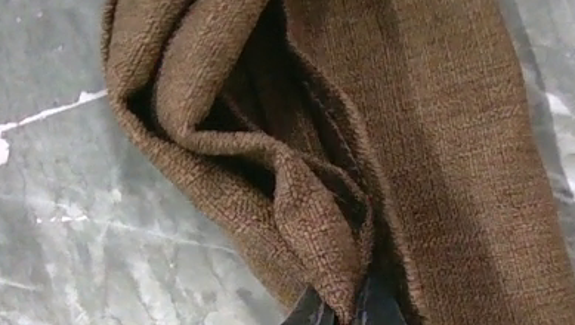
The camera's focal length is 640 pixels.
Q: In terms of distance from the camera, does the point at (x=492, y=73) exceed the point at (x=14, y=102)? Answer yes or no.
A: No
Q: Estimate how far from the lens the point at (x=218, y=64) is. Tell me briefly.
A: Approximately 15.4 cm.
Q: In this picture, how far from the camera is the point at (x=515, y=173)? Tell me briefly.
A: Close to 15.3 cm.
